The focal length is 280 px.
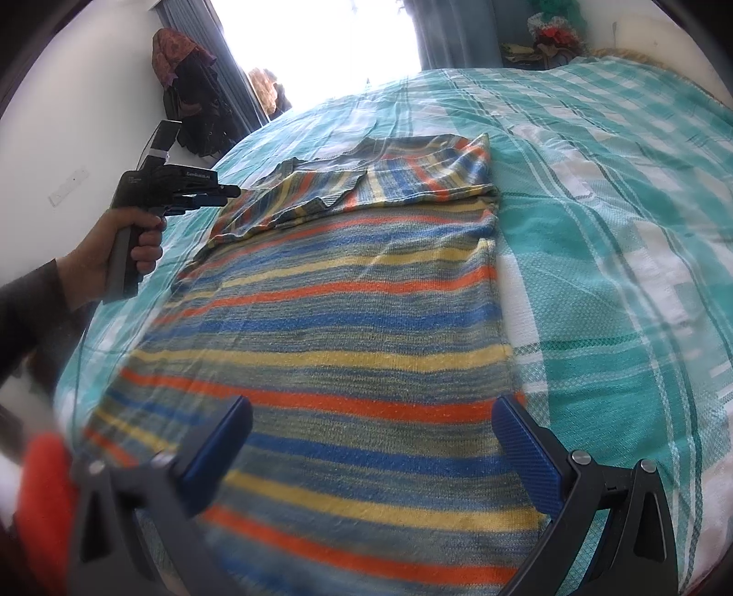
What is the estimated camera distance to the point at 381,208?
0.232 metres

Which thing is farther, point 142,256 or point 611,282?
point 142,256

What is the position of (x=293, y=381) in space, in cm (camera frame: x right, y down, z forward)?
(-4.2, 3.6, 14.6)

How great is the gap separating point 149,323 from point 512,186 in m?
0.409

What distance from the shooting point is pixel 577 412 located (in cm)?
9.4

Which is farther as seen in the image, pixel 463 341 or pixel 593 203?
pixel 593 203

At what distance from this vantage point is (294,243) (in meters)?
0.232

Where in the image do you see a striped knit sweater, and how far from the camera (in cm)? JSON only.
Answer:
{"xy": [358, 312], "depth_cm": 16.4}

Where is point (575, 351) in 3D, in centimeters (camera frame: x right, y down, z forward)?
(10.2, 1.9, 11.2)

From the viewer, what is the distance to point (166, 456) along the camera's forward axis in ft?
0.189

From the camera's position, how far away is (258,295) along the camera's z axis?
0.201 m

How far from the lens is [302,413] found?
0.433 feet

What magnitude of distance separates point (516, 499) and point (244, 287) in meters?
0.229

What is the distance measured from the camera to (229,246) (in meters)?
0.287

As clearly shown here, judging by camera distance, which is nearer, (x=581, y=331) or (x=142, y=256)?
(x=581, y=331)

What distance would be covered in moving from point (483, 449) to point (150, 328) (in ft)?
1.073

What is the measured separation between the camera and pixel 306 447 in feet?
0.395

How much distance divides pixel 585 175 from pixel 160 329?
18.65 inches
